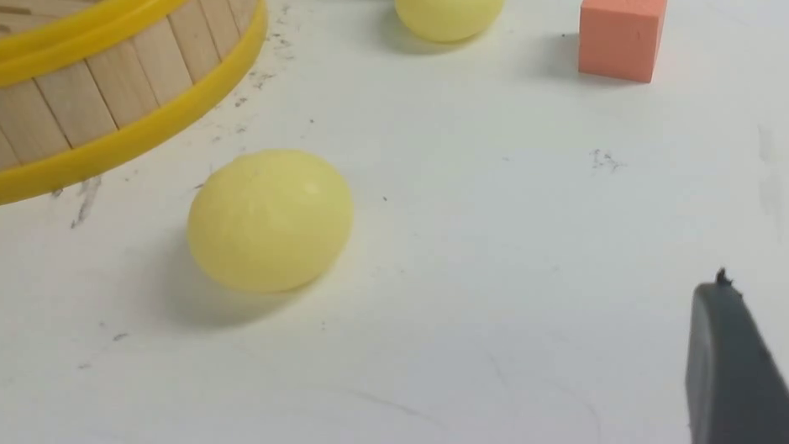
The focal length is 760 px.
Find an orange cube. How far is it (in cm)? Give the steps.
Location: (624, 5)
Opposite edges: (580, 17), (661, 31)
Size in the image = sqrt((661 - 580)^2 + (31 - 17)^2) = 82 px
Real size: about 3.5 cm
Depth = focal length * real size / size in the image = 760 * 3.5 / 82 = 32.4 cm
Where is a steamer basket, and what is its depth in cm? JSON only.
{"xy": [108, 26], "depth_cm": 28.7}
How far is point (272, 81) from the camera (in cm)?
35.5
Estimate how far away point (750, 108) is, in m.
0.327
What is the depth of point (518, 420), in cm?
23.1
